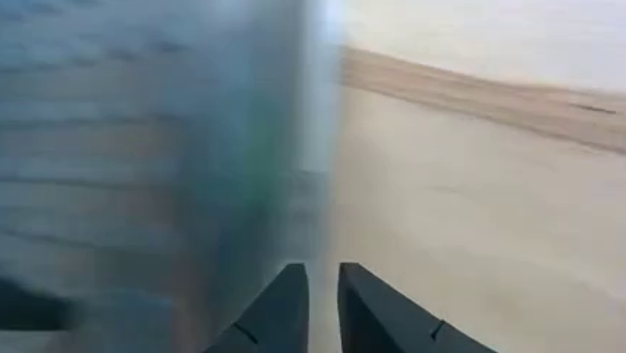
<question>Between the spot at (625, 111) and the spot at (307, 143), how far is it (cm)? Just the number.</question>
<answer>8.8</answer>
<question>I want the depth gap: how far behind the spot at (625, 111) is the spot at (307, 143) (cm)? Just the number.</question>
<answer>3.7</answer>
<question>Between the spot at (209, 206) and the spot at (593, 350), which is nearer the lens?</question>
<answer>spot at (593, 350)</answer>
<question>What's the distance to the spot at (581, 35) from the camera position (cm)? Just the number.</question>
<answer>13.1</answer>
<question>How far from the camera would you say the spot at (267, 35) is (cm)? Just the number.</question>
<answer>16.0</answer>
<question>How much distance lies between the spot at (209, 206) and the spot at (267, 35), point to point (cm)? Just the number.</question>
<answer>6.0</answer>
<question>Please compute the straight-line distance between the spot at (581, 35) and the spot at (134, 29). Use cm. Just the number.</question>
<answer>13.3</answer>
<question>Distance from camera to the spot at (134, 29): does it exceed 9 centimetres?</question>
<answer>Yes</answer>
